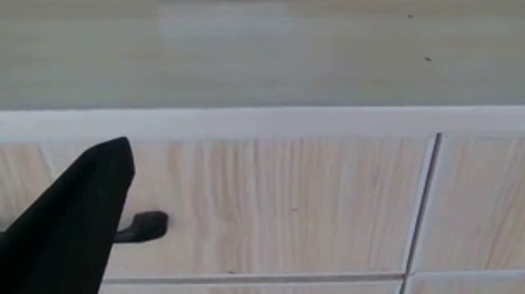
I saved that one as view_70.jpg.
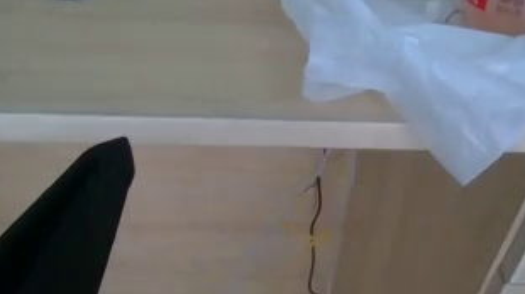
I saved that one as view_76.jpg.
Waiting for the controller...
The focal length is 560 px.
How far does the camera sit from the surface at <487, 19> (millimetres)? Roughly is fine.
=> 357
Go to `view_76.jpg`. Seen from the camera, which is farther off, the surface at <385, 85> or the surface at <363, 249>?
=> surface at <363, 249>
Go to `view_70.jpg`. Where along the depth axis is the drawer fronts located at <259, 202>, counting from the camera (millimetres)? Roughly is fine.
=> 335
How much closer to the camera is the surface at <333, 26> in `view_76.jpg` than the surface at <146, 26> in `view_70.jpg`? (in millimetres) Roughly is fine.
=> 95
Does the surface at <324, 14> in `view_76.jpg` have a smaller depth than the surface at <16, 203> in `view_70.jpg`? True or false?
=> True.
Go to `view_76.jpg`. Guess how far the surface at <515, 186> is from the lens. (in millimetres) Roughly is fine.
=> 371
